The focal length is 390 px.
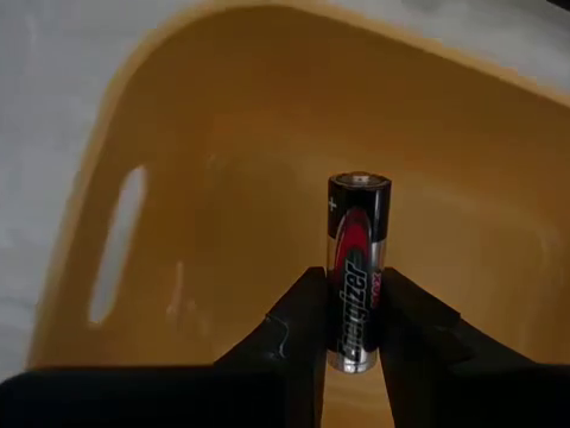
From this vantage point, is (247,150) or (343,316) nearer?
(343,316)

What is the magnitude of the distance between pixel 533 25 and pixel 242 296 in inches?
5.54

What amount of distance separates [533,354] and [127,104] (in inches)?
5.62

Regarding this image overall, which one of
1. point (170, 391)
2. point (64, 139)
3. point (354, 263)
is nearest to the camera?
point (170, 391)

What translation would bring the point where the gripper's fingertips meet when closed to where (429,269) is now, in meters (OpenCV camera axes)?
(0.031, 0.000, 0.021)

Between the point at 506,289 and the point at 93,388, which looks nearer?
the point at 93,388

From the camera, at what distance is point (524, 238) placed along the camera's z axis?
12.7 centimetres

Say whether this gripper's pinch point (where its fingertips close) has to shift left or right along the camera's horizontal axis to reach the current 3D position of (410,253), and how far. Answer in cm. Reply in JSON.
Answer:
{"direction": "right", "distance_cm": 2.4}

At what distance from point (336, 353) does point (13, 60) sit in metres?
0.125

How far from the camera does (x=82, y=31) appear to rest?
12.0 cm

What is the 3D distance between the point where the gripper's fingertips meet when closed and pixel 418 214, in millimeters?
39

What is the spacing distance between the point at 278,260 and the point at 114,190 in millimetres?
61

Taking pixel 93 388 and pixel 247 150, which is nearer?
pixel 93 388

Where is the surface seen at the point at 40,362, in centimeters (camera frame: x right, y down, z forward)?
(-4.2, 2.6, 7.0)

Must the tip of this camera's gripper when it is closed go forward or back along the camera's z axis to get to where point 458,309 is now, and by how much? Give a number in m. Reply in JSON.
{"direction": "forward", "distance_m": 0.021}

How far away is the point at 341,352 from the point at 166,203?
6.3 cm

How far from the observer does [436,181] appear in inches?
4.94

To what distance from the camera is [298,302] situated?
7.9 centimetres

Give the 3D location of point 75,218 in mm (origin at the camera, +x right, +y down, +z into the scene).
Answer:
(-34, 1, 66)

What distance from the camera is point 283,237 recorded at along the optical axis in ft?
0.413

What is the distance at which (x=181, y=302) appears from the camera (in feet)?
0.404

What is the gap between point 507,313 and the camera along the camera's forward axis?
129 mm

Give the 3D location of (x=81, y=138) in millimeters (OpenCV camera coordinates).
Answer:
(-62, -23, 121)

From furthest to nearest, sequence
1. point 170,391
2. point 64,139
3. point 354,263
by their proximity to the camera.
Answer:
point 64,139, point 354,263, point 170,391

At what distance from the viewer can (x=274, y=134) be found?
0.121m

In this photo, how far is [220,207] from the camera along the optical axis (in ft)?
0.404

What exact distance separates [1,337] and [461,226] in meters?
0.149
